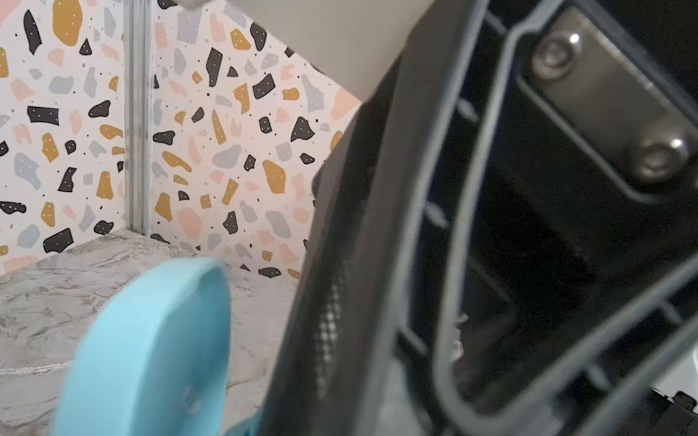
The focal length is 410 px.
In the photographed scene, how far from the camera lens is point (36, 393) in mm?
373

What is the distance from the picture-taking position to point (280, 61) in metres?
0.707

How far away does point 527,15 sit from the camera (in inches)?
2.70

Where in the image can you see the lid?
(137, 411)

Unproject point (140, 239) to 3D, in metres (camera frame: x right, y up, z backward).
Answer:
(-0.394, -0.041, -0.738)

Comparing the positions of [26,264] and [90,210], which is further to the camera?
[90,210]

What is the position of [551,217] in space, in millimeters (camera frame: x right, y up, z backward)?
(34, 0, -75)

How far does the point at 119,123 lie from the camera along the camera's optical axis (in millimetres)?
740

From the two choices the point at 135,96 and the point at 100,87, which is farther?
the point at 135,96

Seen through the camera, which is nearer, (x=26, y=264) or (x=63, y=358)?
(x=63, y=358)

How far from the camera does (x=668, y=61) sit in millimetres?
78

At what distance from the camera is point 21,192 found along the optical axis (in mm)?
575

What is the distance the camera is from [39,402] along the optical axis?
1.194 feet

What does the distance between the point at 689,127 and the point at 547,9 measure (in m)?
0.027

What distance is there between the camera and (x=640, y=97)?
6.9cm

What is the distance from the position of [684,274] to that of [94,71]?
79.9 cm

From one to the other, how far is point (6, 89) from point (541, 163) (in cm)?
69.4
